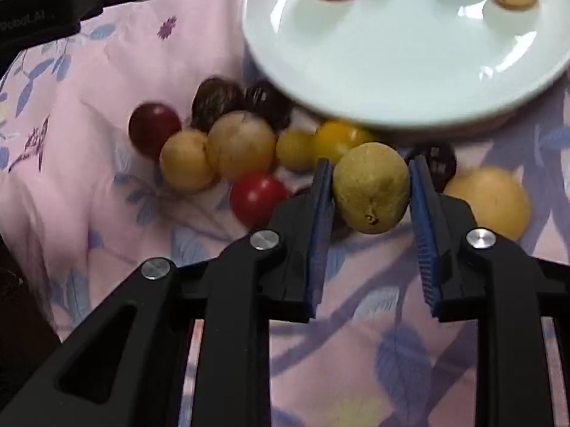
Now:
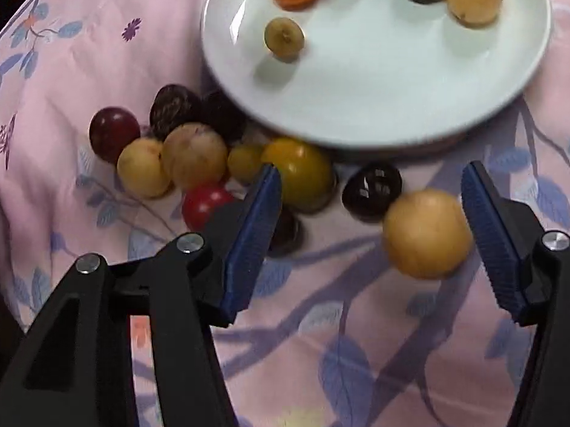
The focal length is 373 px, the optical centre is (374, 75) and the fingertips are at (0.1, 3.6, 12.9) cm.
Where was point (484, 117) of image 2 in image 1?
[532, 94]
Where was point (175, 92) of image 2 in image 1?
[218, 83]
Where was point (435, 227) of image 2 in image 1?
[494, 205]
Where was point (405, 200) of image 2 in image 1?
[460, 179]
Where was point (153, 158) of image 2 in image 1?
[197, 149]
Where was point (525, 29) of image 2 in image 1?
[565, 9]
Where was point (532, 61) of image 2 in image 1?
out of view
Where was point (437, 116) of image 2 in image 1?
[486, 95]
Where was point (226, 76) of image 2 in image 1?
[270, 65]
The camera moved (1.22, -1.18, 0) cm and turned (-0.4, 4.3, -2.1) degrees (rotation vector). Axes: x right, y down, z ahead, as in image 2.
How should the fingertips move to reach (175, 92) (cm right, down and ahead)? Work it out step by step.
Match in image 1: (218, 83)
Lens distortion: too large to triangulate
Estimated depth ≈ 22.5 cm
Right of the camera ≈ -13.4 cm
Down from the camera ≈ 1.2 cm
From the fingertips = (right, down, depth) - fingertips = (-13.4, 1.2, 22.5) - (0.1, 3.6, 12.9) = (-13.5, -2.4, 9.6) cm
Would the fingertips close on that exact spot? no
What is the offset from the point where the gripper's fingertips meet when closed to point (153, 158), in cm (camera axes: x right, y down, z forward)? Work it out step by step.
Match in image 1: (197, 149)
Lens distortion: too large to triangulate
Estimated depth ≈ 19.3 cm
Right of the camera ≈ -13.3 cm
Down from the camera ≈ 5.0 cm
From the fingertips = (right, down, depth) - fingertips = (-13.3, 5.0, 19.3) - (0.1, 3.6, 12.9) = (-13.4, 1.4, 6.4) cm
Would the fingertips close on that exact spot? no
